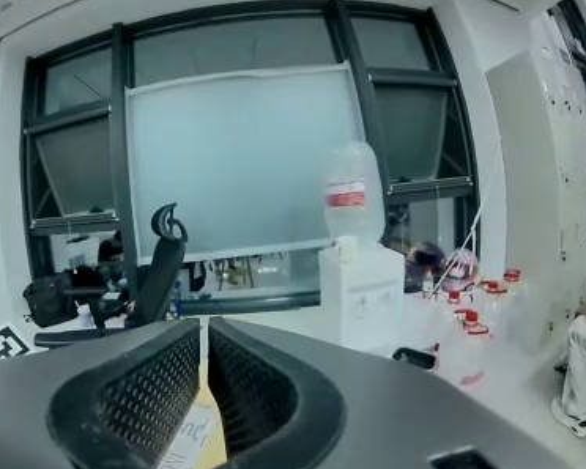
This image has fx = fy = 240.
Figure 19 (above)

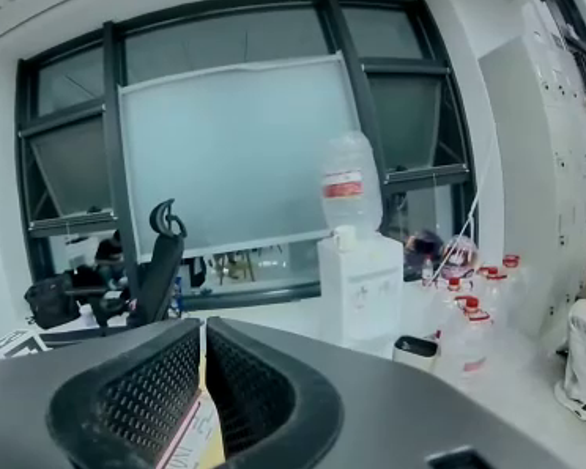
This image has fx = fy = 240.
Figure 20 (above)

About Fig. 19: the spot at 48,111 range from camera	1.06 metres.
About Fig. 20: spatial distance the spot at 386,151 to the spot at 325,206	0.94 metres.
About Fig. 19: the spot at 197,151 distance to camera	1.35 metres.
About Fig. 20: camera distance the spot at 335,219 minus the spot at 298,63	-0.32 metres.
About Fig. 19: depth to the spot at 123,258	1.25 metres.
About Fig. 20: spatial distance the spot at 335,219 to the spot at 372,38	1.59 metres.
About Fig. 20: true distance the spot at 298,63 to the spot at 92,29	1.55 metres.
